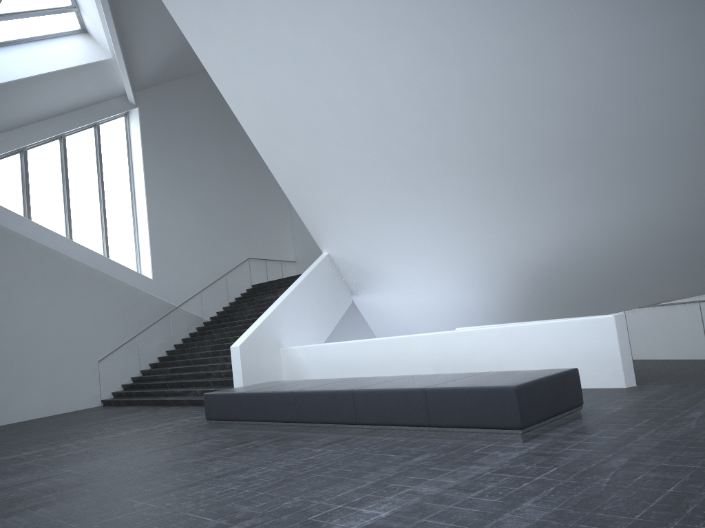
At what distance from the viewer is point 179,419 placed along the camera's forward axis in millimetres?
11806

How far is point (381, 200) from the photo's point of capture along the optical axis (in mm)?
14507

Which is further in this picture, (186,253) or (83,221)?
(186,253)

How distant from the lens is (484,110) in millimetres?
10469

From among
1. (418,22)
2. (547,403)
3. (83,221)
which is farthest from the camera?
(83,221)

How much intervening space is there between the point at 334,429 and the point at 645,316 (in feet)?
26.2

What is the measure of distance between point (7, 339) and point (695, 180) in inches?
612

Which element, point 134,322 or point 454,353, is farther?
point 134,322

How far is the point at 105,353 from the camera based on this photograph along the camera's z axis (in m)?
17.9

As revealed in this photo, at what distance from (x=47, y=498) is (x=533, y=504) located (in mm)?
4767

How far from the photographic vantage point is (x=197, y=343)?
63.4ft

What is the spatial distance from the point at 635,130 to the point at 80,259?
14869 millimetres

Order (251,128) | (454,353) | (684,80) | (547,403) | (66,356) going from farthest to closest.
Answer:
(66,356)
(251,128)
(454,353)
(684,80)
(547,403)

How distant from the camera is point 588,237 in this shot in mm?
11799

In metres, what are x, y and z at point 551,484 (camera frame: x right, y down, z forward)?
(1.49, 1.65, 4.57)

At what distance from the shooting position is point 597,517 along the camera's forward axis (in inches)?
148

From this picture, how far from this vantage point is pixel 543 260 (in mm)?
13167

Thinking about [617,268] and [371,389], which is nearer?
[371,389]

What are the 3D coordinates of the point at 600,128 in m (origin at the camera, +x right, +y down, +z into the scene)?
(3.88, -2.11, 9.54)

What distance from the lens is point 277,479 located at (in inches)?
227

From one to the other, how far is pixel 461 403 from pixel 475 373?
1420mm

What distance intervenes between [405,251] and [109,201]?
1004 cm

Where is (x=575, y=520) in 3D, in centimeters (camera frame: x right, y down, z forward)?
(137, 158, 376)
